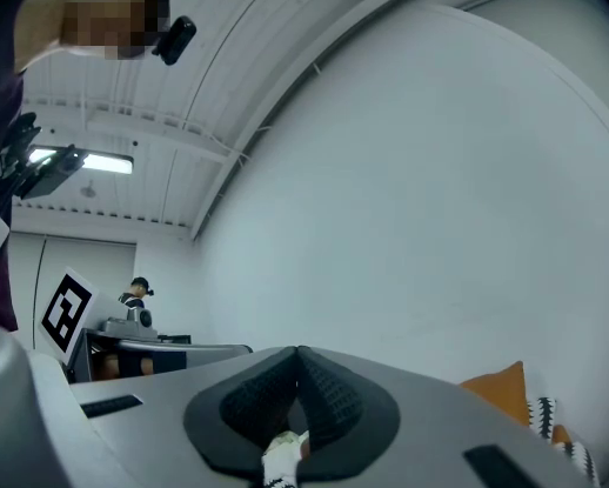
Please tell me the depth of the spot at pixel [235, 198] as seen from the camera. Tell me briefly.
It's about 201 centimetres away.
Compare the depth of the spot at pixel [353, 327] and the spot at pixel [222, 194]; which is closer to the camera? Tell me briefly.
The spot at pixel [353, 327] is in front.
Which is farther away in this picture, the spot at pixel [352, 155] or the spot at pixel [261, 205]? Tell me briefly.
The spot at pixel [261, 205].
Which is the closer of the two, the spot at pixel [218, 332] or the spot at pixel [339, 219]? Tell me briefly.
Going with the spot at pixel [339, 219].
